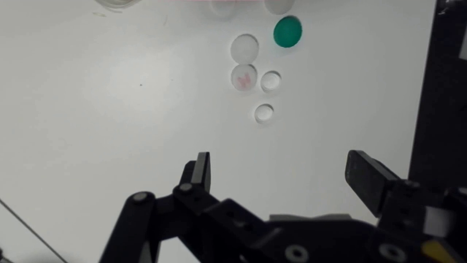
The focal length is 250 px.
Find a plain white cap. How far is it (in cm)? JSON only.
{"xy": [244, 48], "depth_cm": 36.0}
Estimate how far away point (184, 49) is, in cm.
34.8
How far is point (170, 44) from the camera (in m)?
0.341
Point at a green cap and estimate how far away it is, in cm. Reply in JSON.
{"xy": [287, 32], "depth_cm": 35.3}
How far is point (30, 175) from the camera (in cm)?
40.2
